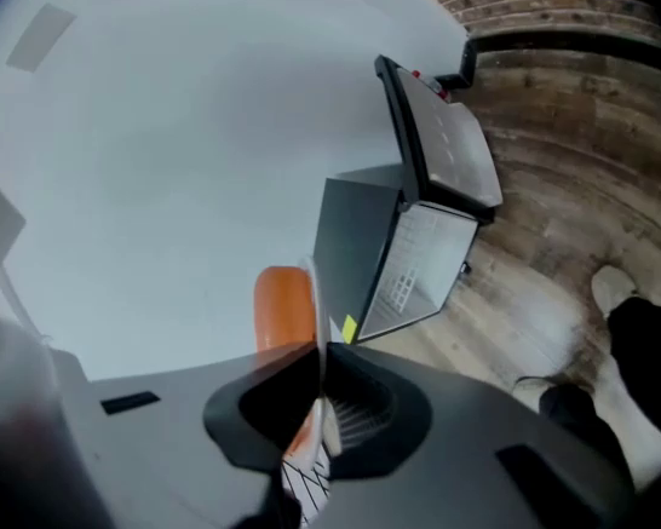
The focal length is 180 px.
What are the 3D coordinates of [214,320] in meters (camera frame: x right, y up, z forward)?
(-0.513, -0.257, 0.725)

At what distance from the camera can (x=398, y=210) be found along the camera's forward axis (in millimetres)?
334

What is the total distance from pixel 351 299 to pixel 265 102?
605 millimetres

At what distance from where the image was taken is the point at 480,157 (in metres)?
0.430

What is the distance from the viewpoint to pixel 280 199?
1.855 feet

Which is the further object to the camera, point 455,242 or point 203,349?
point 203,349

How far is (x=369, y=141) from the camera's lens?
1.855ft

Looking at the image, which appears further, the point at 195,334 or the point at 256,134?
the point at 195,334

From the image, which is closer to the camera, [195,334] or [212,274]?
[212,274]

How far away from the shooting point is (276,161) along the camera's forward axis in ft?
1.627

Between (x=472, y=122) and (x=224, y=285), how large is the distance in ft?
3.559

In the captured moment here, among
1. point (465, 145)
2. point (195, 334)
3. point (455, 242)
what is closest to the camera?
point (465, 145)

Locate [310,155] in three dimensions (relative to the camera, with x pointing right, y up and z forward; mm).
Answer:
(-63, 349, 524)

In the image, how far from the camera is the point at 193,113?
1.064ft

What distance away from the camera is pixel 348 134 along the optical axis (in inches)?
20.78

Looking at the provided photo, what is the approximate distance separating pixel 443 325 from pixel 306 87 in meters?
1.018

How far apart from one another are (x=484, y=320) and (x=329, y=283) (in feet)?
1.948

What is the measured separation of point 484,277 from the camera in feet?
1.836

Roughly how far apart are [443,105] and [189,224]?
0.875 meters

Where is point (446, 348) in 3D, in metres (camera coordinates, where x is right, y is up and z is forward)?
(0.501, -0.371, 0.697)

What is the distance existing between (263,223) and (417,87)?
0.614m

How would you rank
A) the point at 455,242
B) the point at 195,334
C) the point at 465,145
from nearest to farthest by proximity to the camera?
the point at 465,145 → the point at 455,242 → the point at 195,334

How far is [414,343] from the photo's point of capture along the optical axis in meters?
0.848
